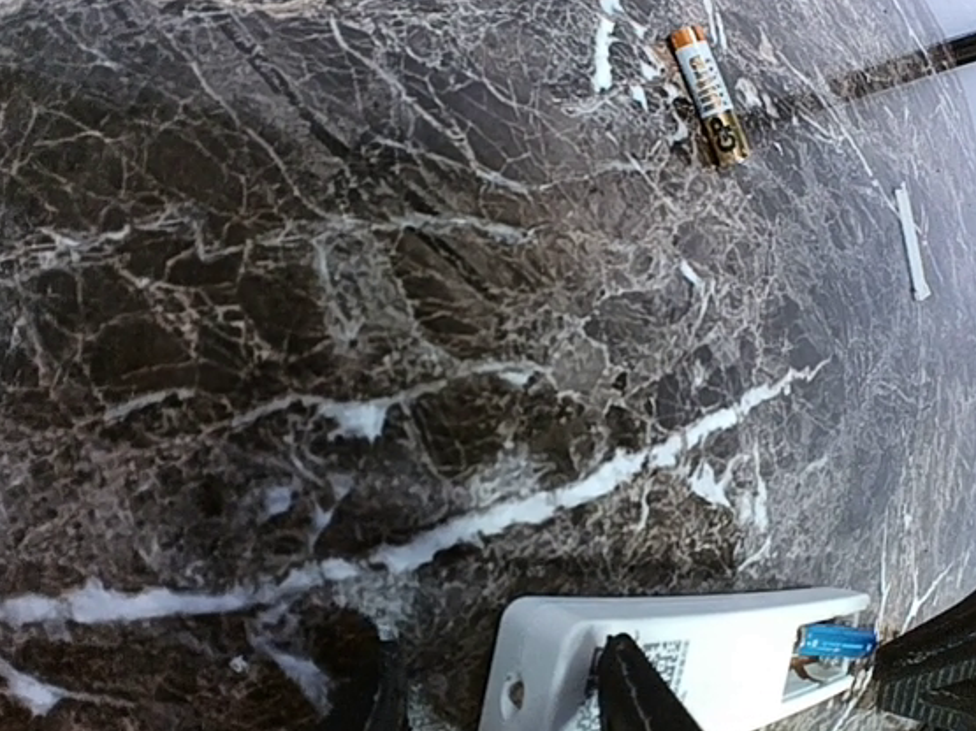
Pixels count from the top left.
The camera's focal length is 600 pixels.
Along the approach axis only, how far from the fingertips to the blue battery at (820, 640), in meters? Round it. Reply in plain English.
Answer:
Looking down the gripper's axis, the fingertips are behind the blue battery at (820, 640) by 0.04 meters.
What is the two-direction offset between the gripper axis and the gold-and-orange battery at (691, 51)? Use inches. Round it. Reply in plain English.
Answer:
To center the gold-and-orange battery at (691, 51) on the tool axis, the gripper moves 2 inches right and 4 inches up.
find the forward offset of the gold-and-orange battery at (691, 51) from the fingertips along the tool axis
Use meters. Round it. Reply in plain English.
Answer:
The along-axis distance from the fingertips to the gold-and-orange battery at (691, 51) works out to 0.11 meters.
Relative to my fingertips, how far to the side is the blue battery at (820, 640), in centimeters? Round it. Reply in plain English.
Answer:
With respect to the gripper tips, the lateral displacement of the blue battery at (820, 640) is 9 centimeters right.
